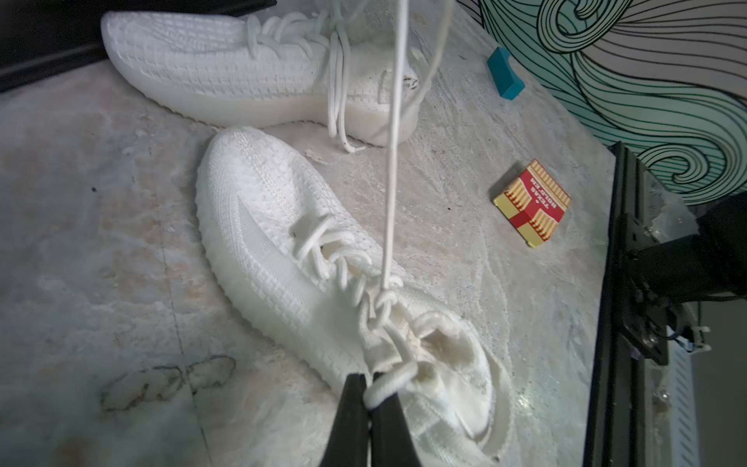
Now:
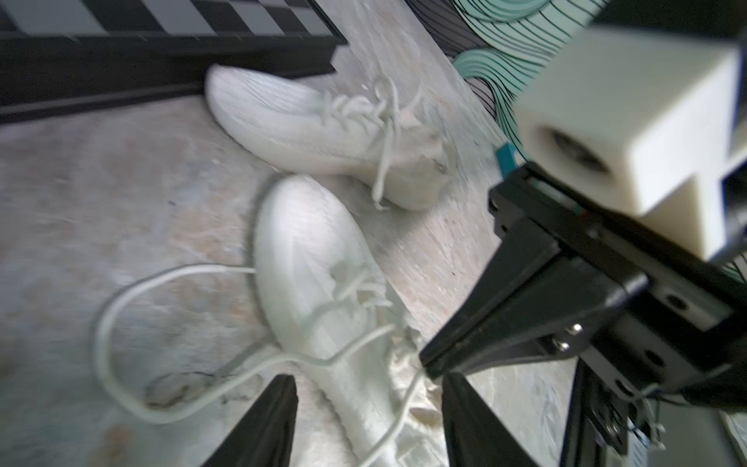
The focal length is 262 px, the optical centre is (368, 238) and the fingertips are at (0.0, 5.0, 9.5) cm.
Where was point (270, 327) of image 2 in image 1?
[232, 304]
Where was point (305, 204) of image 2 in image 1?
[246, 158]
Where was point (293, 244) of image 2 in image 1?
[239, 206]
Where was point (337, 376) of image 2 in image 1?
[313, 343]
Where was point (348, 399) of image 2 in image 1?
[329, 365]
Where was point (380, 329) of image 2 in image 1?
[352, 282]
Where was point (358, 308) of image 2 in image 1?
[324, 263]
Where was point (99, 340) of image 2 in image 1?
[31, 355]
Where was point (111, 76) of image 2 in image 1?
out of view
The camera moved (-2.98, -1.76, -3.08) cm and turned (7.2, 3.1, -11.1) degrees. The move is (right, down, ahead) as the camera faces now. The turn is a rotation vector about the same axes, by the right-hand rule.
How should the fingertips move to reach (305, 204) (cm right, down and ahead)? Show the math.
Same point in image 1: (246, 158)
Lens distortion: small
Without the rotation = (246, 158) rotated by (-7.2, -3.1, 11.1) degrees = (248, 168)
Disparity in x = 248 - 305 = -57 px
Pixels from centre = 248 - 368 = -120 px
Depth = (focal length * move right - pixels from centre * move ahead) / disparity = (262 * (-2.98) - (-120) * (-3.08)) / (-57) = (-780.76 - 369.6) / (-57) = -1150.36 / (-57) = 20.2 cm
Right of the camera ≈ -4.9 cm
Down from the camera ≈ -2.4 cm
From the fingertips = (right, down, depth) - fingertips = (-4.9, -2.4, 20.2) - (0.0, 5.0, 9.5) = (-4.9, -7.4, 10.7) cm
Between the fingers? no
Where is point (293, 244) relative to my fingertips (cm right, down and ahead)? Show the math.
Same point in image 1: (239, 206)
Lens distortion: small
Without the rotation = (239, 206) rotated by (-7.2, -3.1, 11.1) degrees = (228, 213)
Disparity in x = 228 - 293 = -65 px
Pixels from centre = 228 - 368 = -140 px
Depth = (focal length * move right - pixels from centre * move ahead) / disparity = (262 * (-2.98) - (-140) * (-3.08)) / (-65) = (-780.76 - 431.2) / (-65) = -1211.96 / (-65) = 18.6 cm
Right of the camera = (x - centre x) * depth / focal length = (293 - 368) * 18.6 / 262 = -5.3 cm
Down from the camera = (y - centre y) * depth / focal length = (244 - 238) * 18.6 / 262 = 0.4 cm
From the fingertips = (right, down, depth) - fingertips = (-5.3, 0.4, 18.6) - (0.0, 5.0, 9.5) = (-5.3, -4.6, 9.1) cm
Between the fingers? no
